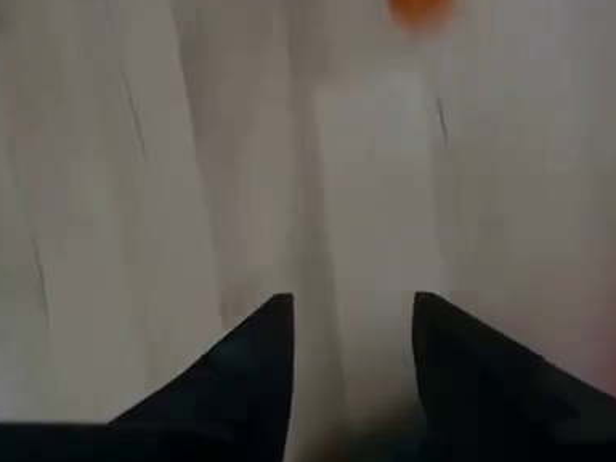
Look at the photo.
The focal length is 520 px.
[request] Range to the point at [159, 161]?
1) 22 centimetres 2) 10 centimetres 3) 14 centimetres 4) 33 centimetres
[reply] 1)
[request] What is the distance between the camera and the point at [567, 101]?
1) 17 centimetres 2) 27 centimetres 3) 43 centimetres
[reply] 1)
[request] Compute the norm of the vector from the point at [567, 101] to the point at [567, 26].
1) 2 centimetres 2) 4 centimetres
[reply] 1)
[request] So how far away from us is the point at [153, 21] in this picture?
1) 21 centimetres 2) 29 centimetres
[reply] 1)
